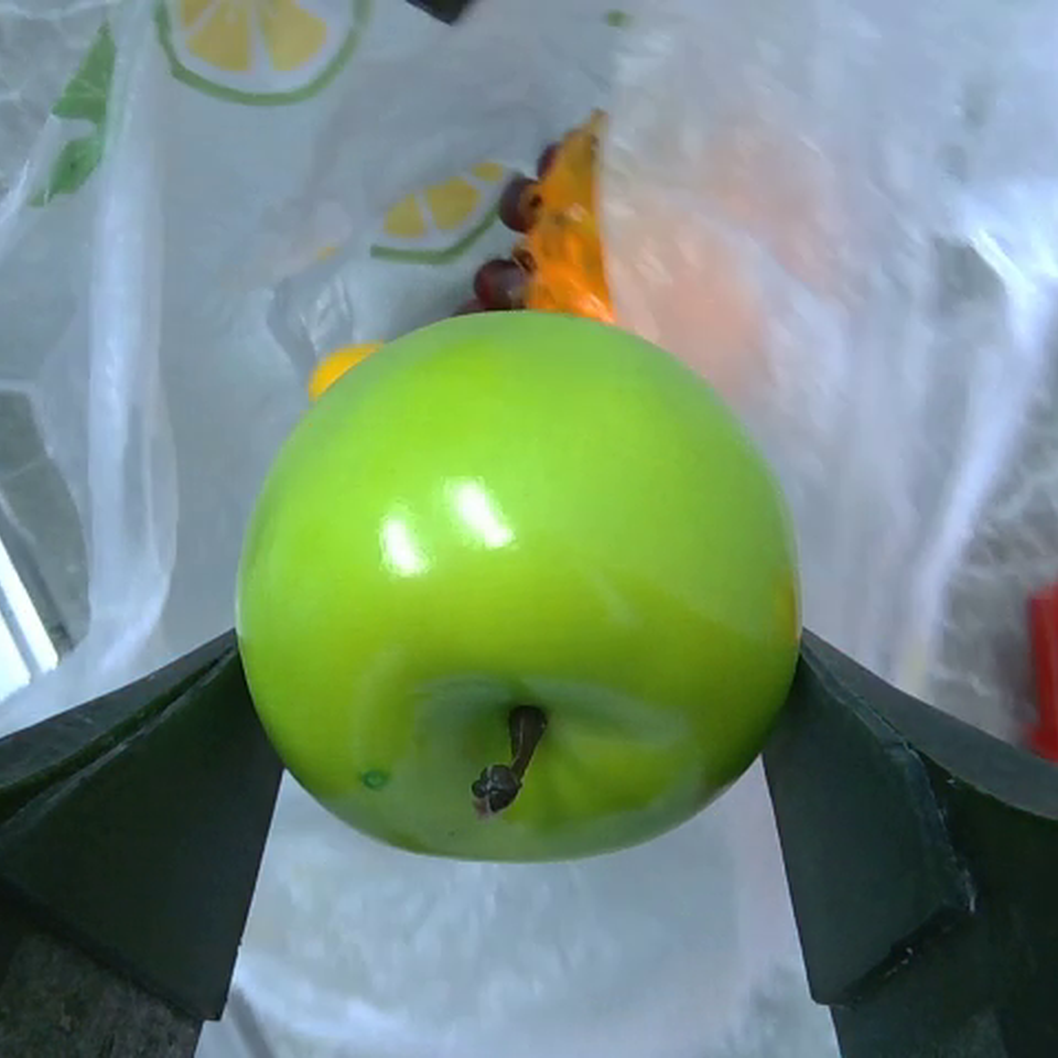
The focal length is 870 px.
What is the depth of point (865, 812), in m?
0.095
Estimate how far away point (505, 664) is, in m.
0.099
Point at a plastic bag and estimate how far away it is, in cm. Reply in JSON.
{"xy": [979, 331], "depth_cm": 35.9}
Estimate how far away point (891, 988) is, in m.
0.088
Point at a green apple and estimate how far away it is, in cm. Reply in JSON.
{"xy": [514, 585], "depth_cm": 9.6}
